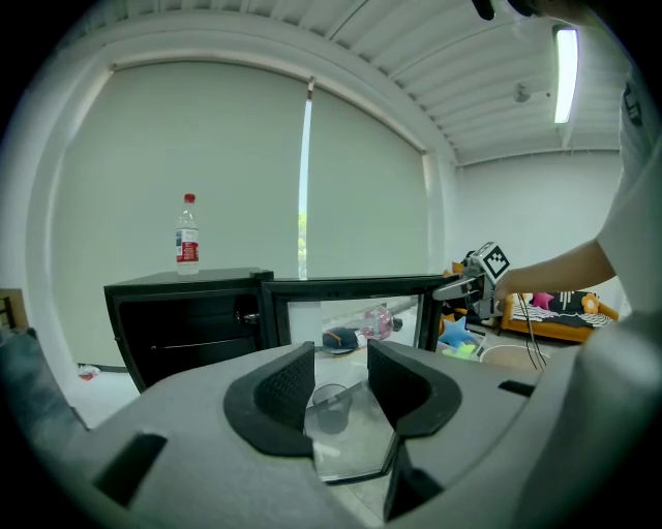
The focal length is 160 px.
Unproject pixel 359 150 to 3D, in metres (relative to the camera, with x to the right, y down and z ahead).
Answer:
(0.203, -1.004, 1.188)

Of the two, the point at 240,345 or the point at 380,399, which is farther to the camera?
the point at 240,345

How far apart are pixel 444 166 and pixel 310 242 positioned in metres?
2.35

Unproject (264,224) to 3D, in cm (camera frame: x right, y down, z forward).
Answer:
(-41.9, -23.2, 85.0)

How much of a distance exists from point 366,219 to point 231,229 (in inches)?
39.16

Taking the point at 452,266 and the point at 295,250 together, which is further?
the point at 452,266

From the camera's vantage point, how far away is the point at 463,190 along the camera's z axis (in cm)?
214.6

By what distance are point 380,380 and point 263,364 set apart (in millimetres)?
78

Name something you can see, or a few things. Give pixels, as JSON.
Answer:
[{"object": "door", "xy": [352, 311]}]

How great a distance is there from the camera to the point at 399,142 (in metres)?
1.52

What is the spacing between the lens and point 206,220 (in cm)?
67.2

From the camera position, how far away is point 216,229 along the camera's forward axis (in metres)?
0.71

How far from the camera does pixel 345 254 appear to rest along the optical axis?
1.18 metres

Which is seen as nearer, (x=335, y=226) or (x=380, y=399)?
(x=380, y=399)

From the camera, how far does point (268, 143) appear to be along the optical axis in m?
0.79

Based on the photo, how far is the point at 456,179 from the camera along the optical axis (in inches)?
84.71

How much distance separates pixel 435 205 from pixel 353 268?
5.190 ft

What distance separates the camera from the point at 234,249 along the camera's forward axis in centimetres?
77.1
